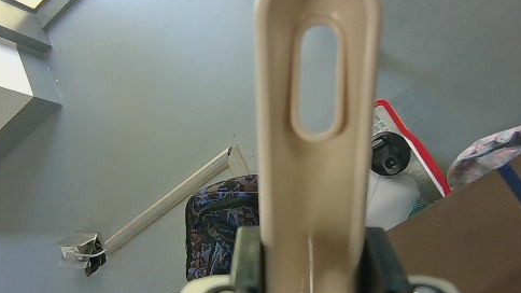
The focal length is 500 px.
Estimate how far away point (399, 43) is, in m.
1.32
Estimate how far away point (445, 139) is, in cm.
122.2
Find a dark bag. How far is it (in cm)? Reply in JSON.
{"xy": [223, 207], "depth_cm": 108.4}
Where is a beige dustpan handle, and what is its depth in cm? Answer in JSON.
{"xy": [314, 175], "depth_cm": 14.3}
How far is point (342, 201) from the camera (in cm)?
14.2
